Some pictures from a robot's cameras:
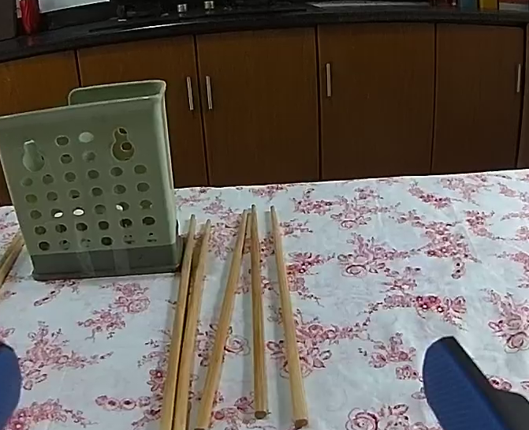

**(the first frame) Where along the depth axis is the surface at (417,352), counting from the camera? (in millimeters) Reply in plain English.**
The depth of the surface at (417,352) is 280 millimetres.

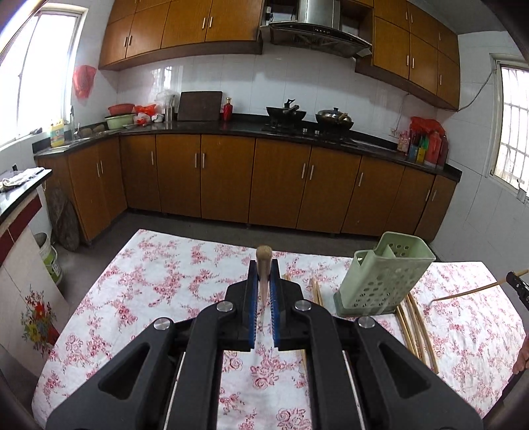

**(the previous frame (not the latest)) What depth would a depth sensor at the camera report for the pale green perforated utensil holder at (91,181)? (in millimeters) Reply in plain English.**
The estimated depth of the pale green perforated utensil holder at (91,181) from the camera is 335 millimetres.

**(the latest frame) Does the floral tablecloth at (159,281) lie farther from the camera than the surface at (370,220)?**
No.

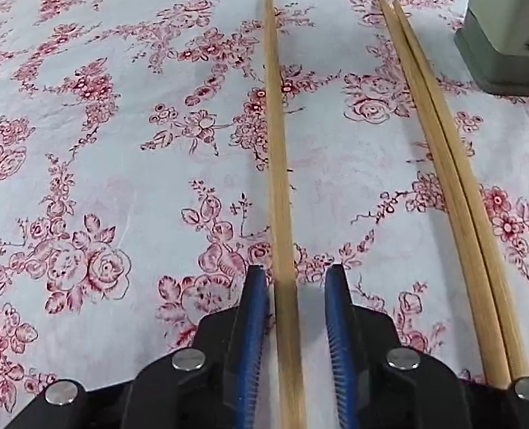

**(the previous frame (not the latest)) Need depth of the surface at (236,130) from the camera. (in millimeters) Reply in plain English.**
From where the picture was taken, the surface at (236,130) is about 1247 millimetres away.

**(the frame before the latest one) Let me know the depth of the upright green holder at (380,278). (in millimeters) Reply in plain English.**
The upright green holder at (380,278) lies at roughly 245 millimetres from the camera.

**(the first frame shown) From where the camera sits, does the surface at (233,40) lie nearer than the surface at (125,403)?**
No.

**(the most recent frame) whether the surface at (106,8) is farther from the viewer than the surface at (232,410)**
Yes.

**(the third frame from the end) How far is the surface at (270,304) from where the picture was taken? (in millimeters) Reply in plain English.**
Seen from the camera, the surface at (270,304) lies at a depth of 335 millimetres.

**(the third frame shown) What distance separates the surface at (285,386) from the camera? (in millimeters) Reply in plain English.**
Along the camera's viewing axis, the surface at (285,386) is 113 millimetres out.

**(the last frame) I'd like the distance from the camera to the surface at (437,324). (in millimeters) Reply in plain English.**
From where the picture was taken, the surface at (437,324) is about 119 millimetres away.

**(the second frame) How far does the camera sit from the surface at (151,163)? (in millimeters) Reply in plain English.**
The picture puts the surface at (151,163) at a depth of 1348 millimetres.

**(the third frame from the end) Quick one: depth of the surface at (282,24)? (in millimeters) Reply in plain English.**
The camera is separated from the surface at (282,24) by 1385 millimetres.

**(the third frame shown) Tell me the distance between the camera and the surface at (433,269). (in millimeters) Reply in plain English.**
Along the camera's viewing axis, the surface at (433,269) is 129 millimetres out.

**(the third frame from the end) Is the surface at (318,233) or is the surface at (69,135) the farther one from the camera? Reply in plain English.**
Of the pair the surface at (318,233) and the surface at (69,135), the one farther out is the surface at (318,233).

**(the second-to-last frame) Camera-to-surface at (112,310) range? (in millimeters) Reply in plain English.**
The estimated depth of the surface at (112,310) from the camera is 232 millimetres.

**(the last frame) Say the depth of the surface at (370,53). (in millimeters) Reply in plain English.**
The depth at the surface at (370,53) is 196 millimetres.

